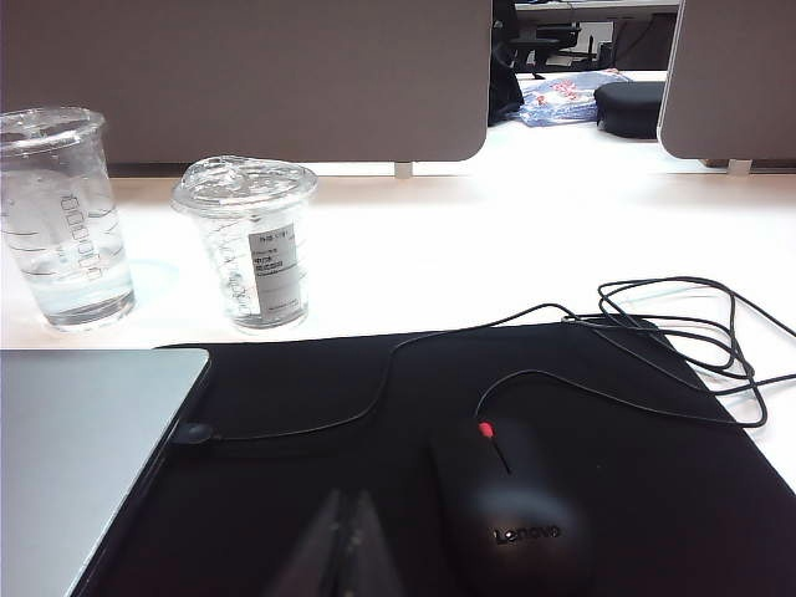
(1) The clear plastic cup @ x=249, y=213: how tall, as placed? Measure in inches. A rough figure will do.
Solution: I'd say 4 inches.
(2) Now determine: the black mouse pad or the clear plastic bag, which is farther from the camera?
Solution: The clear plastic bag is farther.
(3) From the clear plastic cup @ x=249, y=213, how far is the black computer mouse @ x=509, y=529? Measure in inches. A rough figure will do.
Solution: Looks like 9 inches.
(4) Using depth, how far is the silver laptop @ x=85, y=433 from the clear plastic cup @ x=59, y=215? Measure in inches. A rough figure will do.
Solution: 6 inches or so.
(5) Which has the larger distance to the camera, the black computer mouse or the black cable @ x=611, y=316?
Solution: The black cable is further.
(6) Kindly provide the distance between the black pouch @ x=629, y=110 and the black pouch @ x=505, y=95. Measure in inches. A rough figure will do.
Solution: Roughly 8 inches.
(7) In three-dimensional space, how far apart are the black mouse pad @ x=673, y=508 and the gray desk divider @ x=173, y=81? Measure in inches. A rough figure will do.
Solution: Around 26 inches, point to point.
